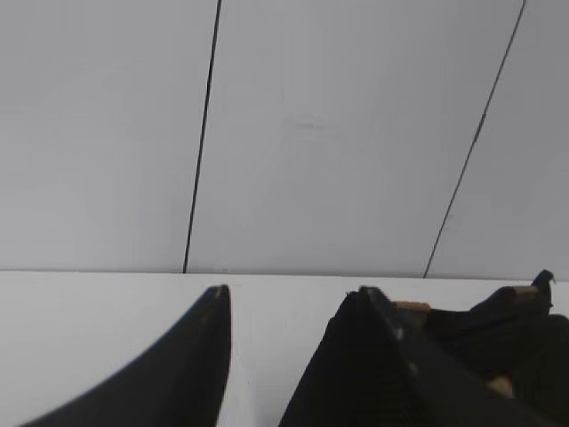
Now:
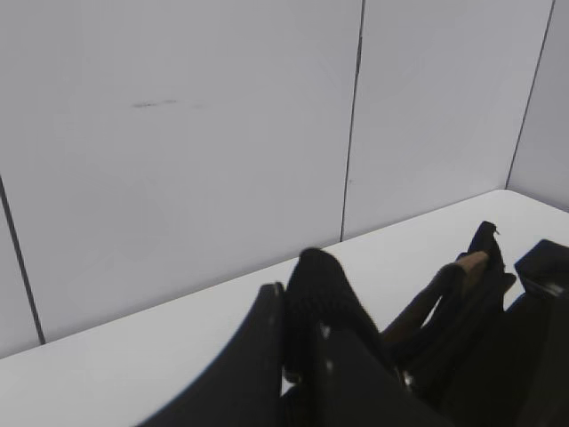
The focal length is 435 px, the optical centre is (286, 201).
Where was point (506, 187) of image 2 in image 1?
out of view
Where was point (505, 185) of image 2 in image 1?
out of view
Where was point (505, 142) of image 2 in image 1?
out of view
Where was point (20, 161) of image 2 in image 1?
[230, 170]
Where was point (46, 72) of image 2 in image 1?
[264, 118]
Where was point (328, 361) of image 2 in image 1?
on the gripper
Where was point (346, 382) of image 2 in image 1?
on the gripper
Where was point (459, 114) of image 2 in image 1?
out of view
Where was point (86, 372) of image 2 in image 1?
hidden
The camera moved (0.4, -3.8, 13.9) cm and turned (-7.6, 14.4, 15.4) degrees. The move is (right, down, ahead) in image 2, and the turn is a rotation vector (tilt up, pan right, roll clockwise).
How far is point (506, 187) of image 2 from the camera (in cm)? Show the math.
Same point in image 1: out of view, so can't triangulate
Estimated depth ≈ 82.2 cm
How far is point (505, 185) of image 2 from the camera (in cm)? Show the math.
Same point in image 1: out of view, so can't triangulate
Estimated depth ≈ 81.7 cm
